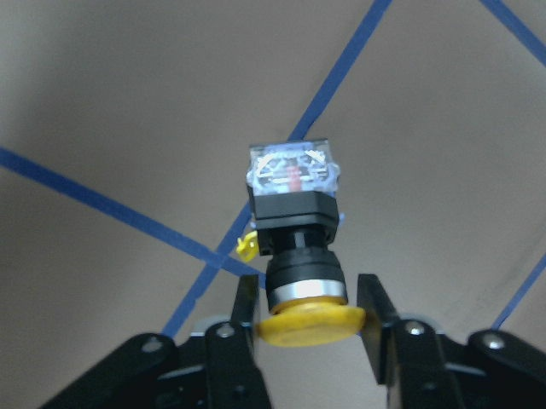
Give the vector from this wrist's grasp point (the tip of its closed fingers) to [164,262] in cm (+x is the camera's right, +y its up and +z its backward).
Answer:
(-8.5, 0.1, -9.4)

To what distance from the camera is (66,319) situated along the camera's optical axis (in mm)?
248

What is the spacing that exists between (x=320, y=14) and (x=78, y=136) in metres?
0.156

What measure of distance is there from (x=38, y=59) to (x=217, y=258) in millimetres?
150

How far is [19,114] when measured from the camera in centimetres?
21.3

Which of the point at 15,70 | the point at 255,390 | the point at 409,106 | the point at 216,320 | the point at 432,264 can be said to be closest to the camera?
the point at 255,390

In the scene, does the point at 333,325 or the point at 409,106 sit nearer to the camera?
the point at 333,325

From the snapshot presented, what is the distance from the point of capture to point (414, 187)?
0.282 meters

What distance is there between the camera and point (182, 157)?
0.239m

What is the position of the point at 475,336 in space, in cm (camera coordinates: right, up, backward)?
(5.3, -3.6, -10.8)

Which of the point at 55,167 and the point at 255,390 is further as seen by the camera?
the point at 55,167

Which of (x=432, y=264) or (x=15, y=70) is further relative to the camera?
(x=432, y=264)

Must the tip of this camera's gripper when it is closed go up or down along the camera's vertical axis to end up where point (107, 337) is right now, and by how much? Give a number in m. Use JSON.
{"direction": "down", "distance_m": 0.049}

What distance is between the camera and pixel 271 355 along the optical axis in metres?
0.291

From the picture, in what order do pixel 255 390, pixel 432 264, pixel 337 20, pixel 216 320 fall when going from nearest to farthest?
pixel 255 390
pixel 216 320
pixel 337 20
pixel 432 264

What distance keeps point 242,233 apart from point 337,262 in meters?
0.124

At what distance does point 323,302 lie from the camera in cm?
13.4

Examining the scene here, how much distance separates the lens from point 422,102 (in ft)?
0.876

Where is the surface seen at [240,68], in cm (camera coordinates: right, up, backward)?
(-2.3, 7.9, -23.4)

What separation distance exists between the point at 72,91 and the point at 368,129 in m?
0.177

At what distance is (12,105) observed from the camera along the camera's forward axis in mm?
211

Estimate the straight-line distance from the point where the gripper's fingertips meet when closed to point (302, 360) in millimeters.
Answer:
160

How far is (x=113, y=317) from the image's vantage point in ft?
0.836

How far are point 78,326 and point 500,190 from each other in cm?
31.1

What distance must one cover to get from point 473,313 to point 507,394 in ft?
0.848

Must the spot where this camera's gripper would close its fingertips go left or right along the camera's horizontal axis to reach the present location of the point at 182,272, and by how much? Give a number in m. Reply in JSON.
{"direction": "left", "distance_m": 0.075}

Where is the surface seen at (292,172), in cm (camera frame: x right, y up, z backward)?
(0.5, 1.2, -15.7)
